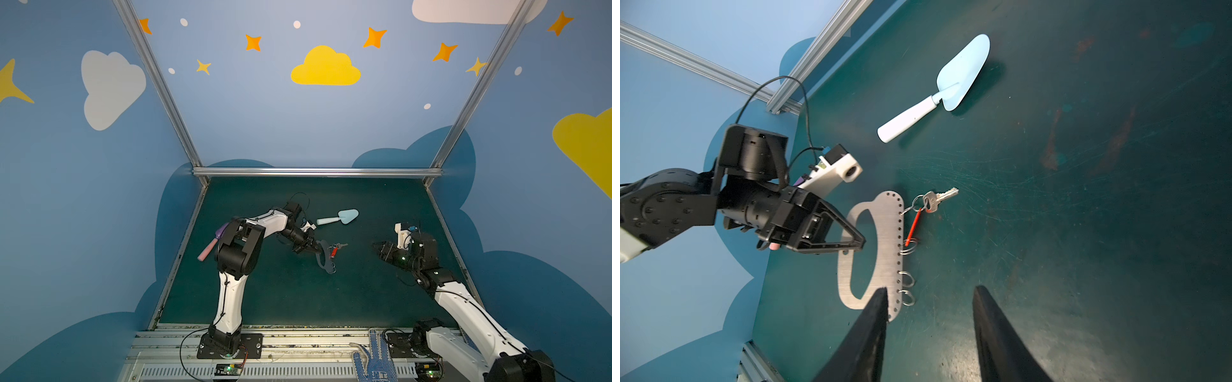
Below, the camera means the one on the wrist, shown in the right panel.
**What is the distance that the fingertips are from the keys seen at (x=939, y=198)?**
Something like 179 mm.

